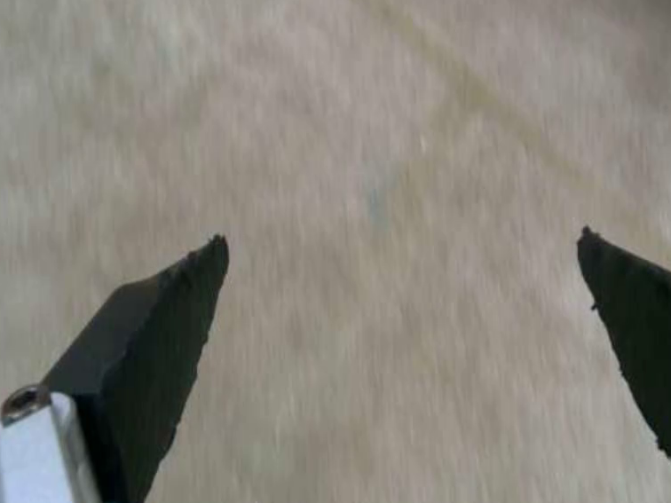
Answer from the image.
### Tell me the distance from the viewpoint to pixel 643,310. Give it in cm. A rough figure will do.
9 centimeters

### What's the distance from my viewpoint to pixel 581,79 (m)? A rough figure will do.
0.61 meters

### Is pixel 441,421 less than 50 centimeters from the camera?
yes

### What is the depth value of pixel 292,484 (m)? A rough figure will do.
0.30 meters

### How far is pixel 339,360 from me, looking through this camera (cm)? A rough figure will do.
35 centimeters

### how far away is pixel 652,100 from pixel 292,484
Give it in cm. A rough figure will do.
69 centimeters

